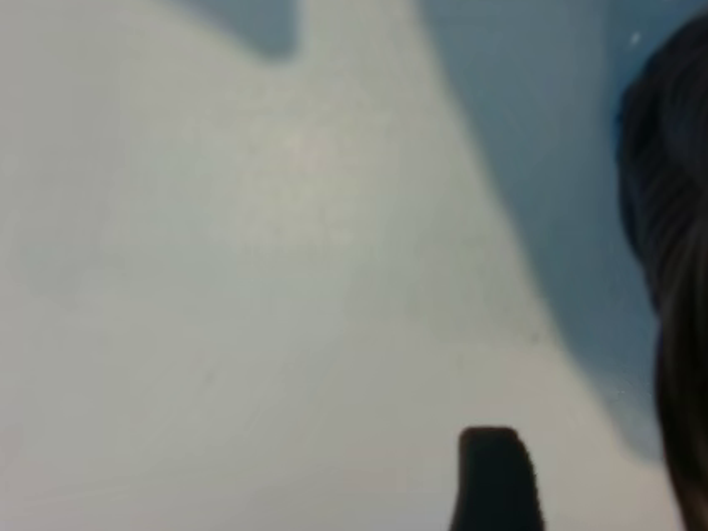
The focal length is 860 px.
camera range to pixel (413, 202)	166 millimeters.
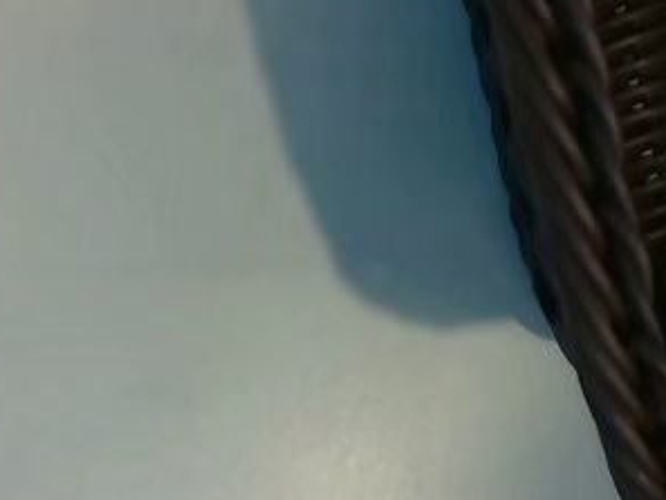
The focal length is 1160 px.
camera range to pixel (543, 397)	312 millimeters.
